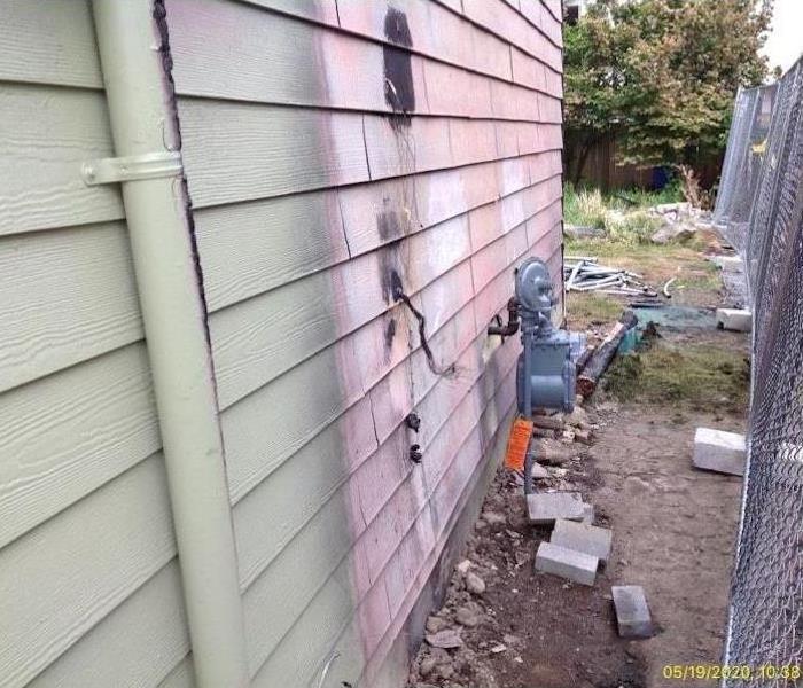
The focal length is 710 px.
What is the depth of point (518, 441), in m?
3.510
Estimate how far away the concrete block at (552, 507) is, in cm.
367.6
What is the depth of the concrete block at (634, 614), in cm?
296.3
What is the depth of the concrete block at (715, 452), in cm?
428.5
